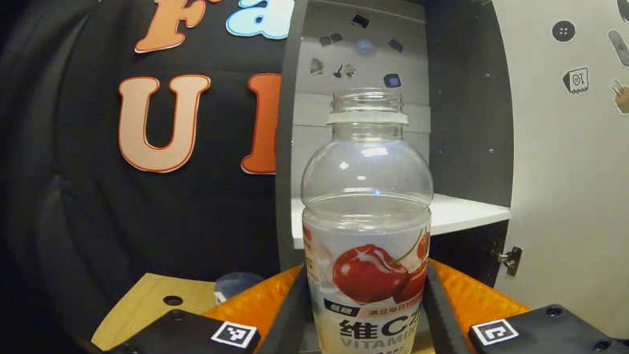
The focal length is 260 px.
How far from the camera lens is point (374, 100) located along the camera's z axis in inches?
3.85

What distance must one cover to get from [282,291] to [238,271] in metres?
0.639

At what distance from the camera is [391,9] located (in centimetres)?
51.7

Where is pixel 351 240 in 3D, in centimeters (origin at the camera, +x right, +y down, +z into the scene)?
(1.3, 2.8, 9.4)

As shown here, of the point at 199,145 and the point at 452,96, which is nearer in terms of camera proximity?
the point at 452,96

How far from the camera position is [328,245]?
0.324 ft

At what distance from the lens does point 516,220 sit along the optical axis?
29.2cm

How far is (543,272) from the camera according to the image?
0.229m

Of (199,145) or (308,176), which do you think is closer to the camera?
(308,176)

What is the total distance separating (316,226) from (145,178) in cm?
70.7

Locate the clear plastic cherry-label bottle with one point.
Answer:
(366, 234)

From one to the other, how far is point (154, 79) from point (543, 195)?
0.931 metres

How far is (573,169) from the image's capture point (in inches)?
7.66

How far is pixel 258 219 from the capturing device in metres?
0.659

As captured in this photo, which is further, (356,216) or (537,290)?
(537,290)

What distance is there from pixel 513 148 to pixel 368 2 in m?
0.544

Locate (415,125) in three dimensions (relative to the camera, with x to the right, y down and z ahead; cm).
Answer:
(22.9, -13.3, 53.8)

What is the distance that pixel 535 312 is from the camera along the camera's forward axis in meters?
0.055
